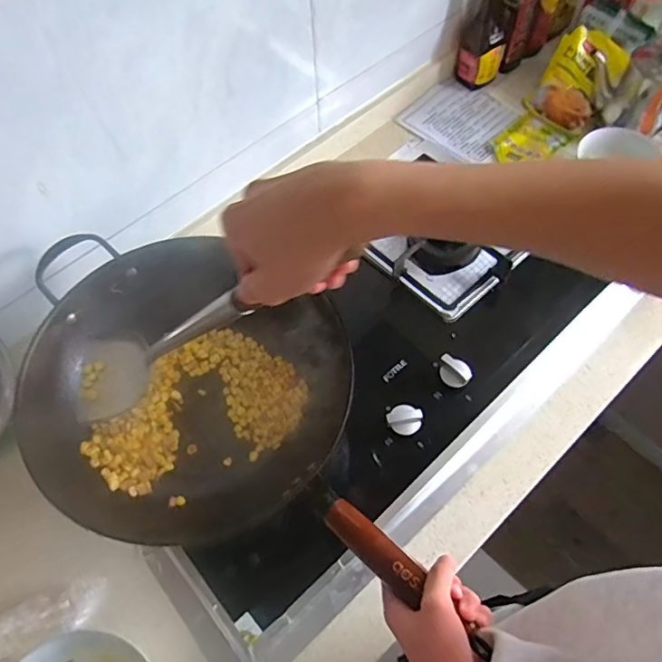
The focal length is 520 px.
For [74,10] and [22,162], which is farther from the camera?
[22,162]

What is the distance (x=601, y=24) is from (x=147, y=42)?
0.731 metres

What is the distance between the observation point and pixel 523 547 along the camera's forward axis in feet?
4.327

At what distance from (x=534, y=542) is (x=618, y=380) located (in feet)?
2.580

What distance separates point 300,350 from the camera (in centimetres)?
57.4

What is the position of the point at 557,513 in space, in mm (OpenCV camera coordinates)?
(594, 479, 1352)

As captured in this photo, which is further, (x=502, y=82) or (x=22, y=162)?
(x=502, y=82)

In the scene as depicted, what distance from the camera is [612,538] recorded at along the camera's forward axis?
1.328 meters

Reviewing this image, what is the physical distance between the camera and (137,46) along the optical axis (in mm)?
569

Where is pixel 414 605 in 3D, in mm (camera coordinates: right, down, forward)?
(67, 220, 408)

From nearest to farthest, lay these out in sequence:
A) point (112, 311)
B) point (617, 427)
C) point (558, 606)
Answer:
point (558, 606)
point (112, 311)
point (617, 427)

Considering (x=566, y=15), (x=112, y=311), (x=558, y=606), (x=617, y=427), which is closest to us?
(x=558, y=606)

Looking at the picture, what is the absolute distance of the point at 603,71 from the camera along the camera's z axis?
0.847m

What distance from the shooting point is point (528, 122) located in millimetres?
919

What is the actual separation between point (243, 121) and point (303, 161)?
0.532 feet

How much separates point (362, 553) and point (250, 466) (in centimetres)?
19.0

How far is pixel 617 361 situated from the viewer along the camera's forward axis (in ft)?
2.369

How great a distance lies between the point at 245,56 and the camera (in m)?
0.682

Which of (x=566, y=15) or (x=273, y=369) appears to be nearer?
(x=273, y=369)

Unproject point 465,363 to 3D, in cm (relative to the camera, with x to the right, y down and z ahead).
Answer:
(17.6, 4.3, 68.1)

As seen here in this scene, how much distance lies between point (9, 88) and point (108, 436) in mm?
370

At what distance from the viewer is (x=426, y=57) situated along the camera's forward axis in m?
0.933

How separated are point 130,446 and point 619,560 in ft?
4.221
